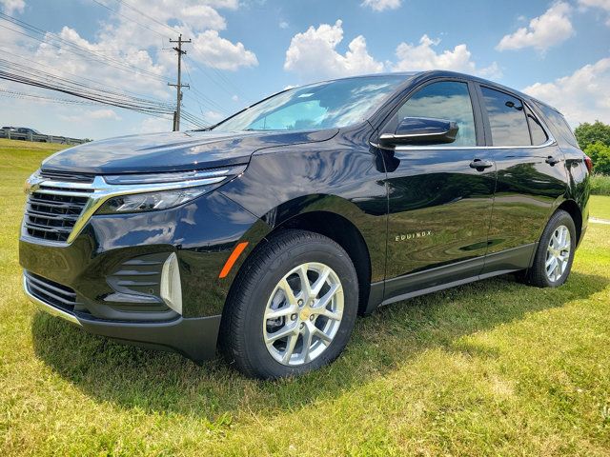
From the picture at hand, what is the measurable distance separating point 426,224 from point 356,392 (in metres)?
1.18

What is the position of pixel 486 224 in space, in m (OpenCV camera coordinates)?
(1.35, -0.03, 3.36)

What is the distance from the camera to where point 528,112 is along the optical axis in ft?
13.5

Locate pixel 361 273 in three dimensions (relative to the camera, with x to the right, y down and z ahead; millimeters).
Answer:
(342, 273, 2734)

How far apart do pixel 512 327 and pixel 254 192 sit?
2.24 metres

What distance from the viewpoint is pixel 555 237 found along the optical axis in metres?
4.33

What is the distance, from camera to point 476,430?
79.0 inches

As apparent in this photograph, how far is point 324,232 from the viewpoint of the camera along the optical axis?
2.63 meters

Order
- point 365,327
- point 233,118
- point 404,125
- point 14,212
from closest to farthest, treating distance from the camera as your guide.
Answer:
point 404,125 < point 365,327 < point 233,118 < point 14,212

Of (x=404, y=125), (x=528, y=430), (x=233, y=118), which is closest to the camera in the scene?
(x=528, y=430)

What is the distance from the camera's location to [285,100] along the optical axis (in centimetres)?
358

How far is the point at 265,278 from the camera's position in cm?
220

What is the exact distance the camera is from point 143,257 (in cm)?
197

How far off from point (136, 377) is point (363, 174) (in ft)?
5.30

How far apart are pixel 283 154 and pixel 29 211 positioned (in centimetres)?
138

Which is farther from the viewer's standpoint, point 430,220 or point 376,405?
point 430,220

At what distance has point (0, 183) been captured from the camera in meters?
18.0

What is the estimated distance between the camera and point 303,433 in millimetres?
1924

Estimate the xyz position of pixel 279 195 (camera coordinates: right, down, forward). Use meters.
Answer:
(-0.12, -0.16, 2.22)

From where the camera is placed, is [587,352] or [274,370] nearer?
[274,370]

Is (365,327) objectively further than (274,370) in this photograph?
Yes

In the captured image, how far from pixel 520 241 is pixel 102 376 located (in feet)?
10.9

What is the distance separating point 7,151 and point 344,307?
36.8 m
